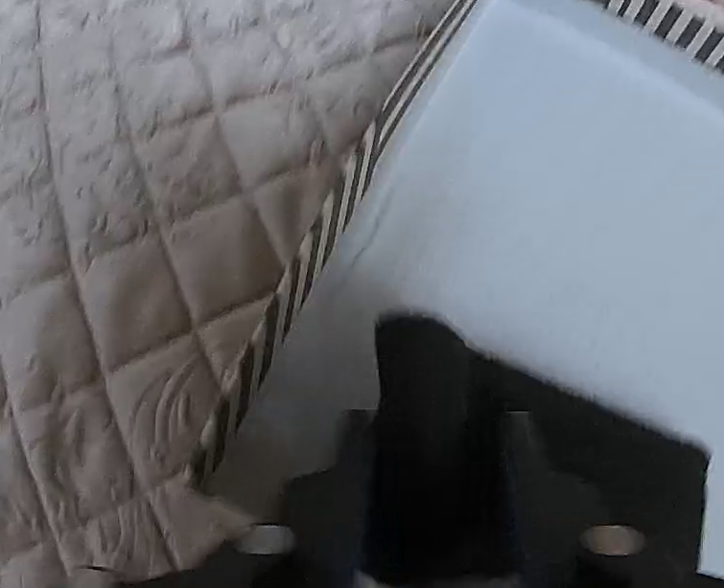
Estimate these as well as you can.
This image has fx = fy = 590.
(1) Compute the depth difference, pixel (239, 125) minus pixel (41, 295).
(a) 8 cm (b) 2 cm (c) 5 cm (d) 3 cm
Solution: (d)
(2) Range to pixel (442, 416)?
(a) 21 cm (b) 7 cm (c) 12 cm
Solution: (c)
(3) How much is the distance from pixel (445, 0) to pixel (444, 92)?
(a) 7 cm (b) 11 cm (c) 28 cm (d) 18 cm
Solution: (a)
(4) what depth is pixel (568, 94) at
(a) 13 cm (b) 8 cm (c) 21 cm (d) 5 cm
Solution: (c)
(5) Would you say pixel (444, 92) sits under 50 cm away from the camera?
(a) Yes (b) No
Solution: (a)
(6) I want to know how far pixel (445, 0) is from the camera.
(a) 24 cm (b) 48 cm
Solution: (a)
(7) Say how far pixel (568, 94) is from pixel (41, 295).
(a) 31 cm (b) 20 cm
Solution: (b)
